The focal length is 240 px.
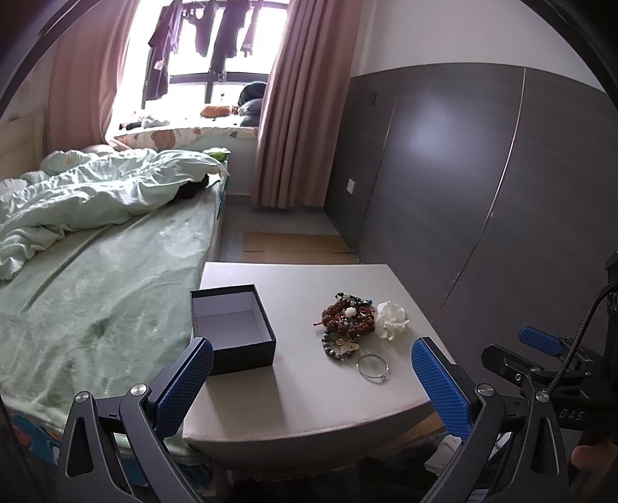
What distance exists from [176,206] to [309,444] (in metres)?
0.758

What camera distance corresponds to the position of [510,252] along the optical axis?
1.683 ft

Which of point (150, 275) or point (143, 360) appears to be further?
point (150, 275)

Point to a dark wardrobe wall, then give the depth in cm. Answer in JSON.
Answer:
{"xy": [483, 186], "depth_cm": 59.0}

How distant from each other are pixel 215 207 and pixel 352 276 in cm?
58.4

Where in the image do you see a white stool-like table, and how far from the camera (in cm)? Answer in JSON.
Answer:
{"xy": [309, 402], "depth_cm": 27.5}

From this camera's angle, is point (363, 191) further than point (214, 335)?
Yes

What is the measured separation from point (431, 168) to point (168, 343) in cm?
101.4

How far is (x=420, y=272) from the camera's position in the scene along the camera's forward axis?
92.2 centimetres

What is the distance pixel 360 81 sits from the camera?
49.30 inches

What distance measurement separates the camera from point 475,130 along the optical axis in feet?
1.869

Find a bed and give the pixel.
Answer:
[101,279]

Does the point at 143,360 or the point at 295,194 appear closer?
the point at 143,360

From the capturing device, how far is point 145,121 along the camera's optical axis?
1.405 m

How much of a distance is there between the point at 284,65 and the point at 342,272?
1.504 m

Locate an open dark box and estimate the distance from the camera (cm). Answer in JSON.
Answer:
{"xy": [232, 329], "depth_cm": 34.7}

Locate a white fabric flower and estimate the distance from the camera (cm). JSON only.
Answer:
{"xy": [391, 319], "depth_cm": 42.1}

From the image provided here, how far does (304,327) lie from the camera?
0.386 metres

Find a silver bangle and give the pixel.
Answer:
(373, 368)

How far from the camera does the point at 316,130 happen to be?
1.524 metres

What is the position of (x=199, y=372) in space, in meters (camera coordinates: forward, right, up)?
(0.091, -0.050, -0.046)

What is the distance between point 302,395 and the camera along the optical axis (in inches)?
11.15

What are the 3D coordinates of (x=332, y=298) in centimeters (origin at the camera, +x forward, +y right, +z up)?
(46.1, 4.2, -5.6)
